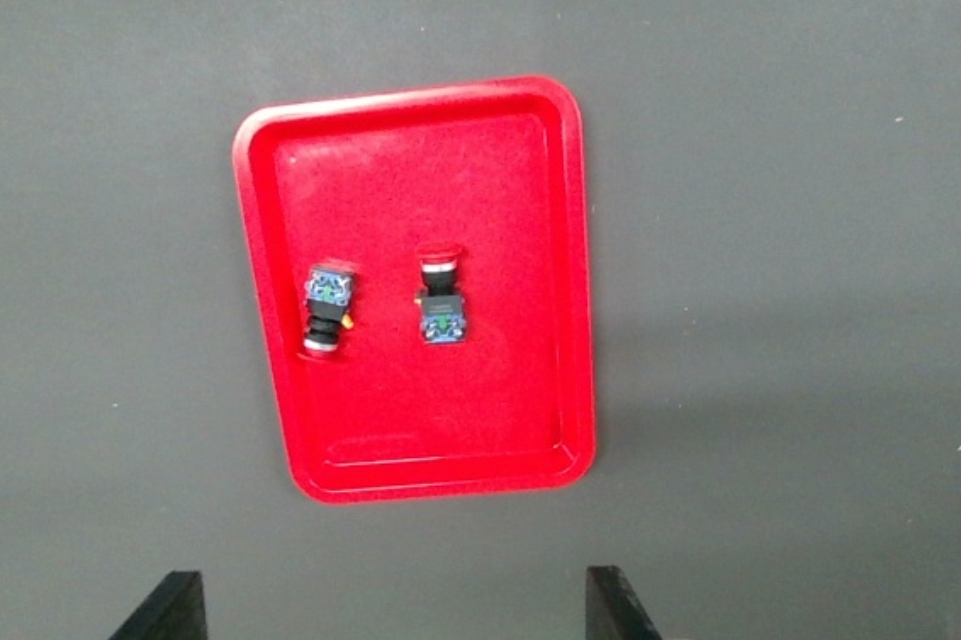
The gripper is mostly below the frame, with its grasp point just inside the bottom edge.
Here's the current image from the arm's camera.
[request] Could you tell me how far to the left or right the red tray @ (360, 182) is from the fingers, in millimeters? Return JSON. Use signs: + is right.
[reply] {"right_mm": -54}
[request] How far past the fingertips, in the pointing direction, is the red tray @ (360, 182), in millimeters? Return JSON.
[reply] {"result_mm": 382}
